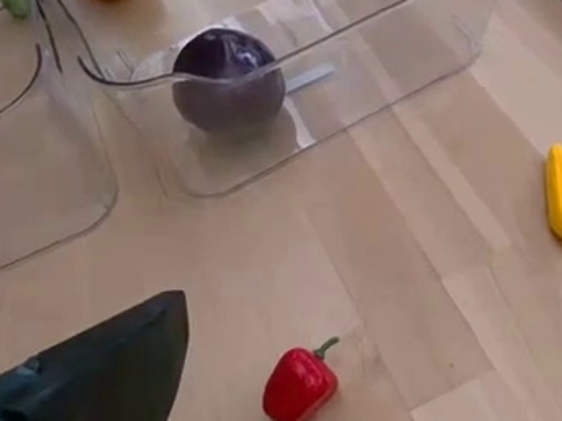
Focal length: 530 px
> How far are pixel (18, 174) and the small red pepper at (300, 385) from each other, in m?
About 0.250 metres
> How far does pixel (194, 190) lie from the point of view of this shot, in m?
About 0.341 metres
> What distance is the small red pepper at (300, 385) from the camera at, in m?
About 0.241 metres
> What's the depth of pixel (312, 371) in this frame, in m?
About 0.243 metres
> What is the Euclidean distance between pixel (471, 140) and pixel (222, 46), in m?
About 0.164 metres
